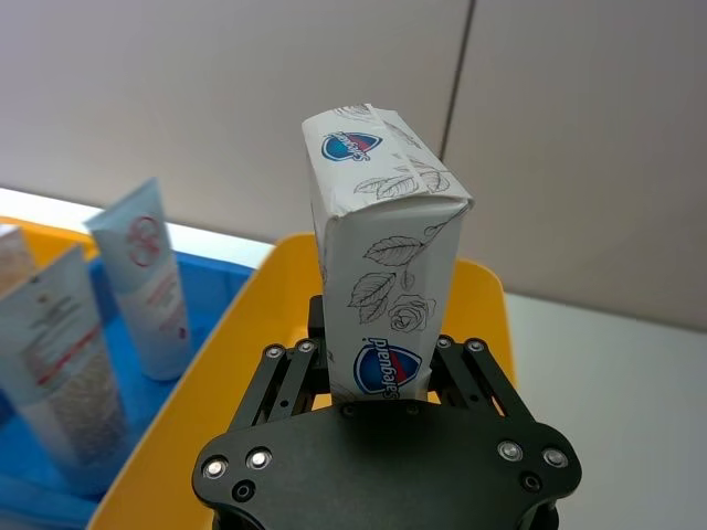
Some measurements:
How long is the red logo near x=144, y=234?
Approximately 3.6cm.

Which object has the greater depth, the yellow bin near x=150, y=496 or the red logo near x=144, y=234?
That's the red logo.

